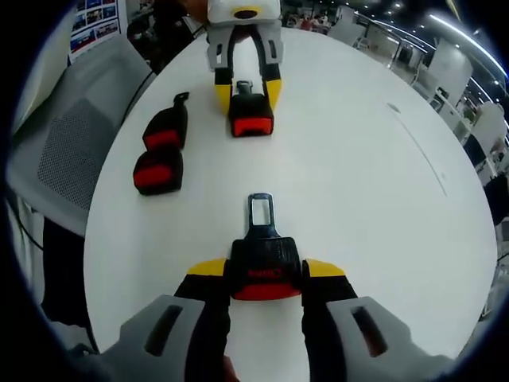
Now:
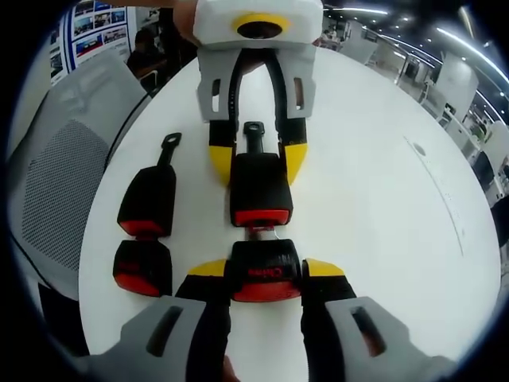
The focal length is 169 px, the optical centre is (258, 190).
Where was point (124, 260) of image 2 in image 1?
[146, 159]
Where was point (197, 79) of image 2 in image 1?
[195, 57]
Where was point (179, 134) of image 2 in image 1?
[187, 93]
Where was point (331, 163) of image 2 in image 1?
[307, 106]
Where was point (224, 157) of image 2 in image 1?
[226, 93]
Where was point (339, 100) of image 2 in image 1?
[318, 68]
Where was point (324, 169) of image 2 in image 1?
[302, 109]
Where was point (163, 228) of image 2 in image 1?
[179, 138]
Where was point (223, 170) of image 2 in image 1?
[224, 103]
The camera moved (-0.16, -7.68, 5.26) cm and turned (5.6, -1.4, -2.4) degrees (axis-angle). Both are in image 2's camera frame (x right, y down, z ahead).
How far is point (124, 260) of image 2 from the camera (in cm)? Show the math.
Match in image 1: (146, 159)
Lens distortion: too large to triangulate
Depth by eye ≈ 9.2 cm
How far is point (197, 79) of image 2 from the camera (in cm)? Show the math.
Match in image 1: (195, 57)
Lens distortion: too large to triangulate
Depth by eye ≈ 36.7 cm
